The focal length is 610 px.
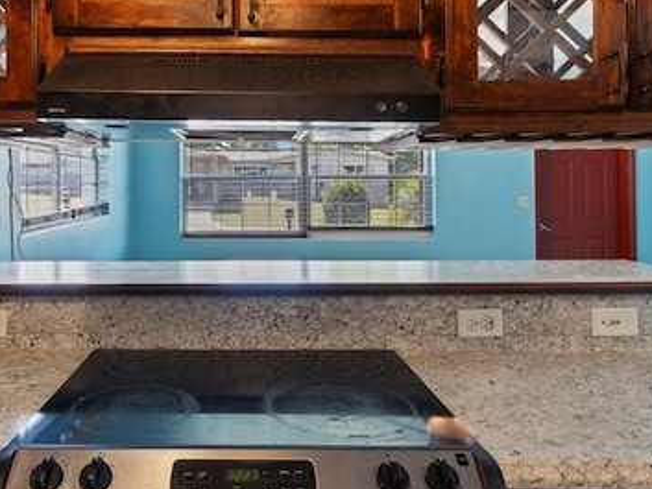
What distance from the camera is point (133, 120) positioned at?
1.16m

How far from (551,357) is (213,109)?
43.4 inches

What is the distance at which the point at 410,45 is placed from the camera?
1354mm

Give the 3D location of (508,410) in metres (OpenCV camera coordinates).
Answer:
(0.35, 0.33, 1.29)

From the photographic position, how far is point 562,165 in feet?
20.0

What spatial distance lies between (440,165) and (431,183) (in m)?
0.22

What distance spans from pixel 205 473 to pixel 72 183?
3773 mm

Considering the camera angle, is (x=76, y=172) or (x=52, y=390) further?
(x=76, y=172)

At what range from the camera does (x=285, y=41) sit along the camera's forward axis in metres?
1.31

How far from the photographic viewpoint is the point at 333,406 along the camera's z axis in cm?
127

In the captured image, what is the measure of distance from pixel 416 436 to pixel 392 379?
0.32 metres

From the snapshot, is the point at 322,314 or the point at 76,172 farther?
the point at 76,172

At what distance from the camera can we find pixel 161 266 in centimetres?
192

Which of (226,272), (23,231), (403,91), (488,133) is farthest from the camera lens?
(23,231)

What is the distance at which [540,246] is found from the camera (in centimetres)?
626

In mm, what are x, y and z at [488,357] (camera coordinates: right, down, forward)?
(408, 287, 1671)

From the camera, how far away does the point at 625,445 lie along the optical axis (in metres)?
1.16

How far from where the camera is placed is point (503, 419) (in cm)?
125

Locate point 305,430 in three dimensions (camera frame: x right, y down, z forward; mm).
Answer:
(-42, 338, 1134)

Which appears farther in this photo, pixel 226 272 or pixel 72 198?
pixel 72 198

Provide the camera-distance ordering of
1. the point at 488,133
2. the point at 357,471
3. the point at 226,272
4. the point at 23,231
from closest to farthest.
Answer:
the point at 357,471
the point at 488,133
the point at 226,272
the point at 23,231

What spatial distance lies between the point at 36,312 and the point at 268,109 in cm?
88

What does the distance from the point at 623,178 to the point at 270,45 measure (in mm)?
5446
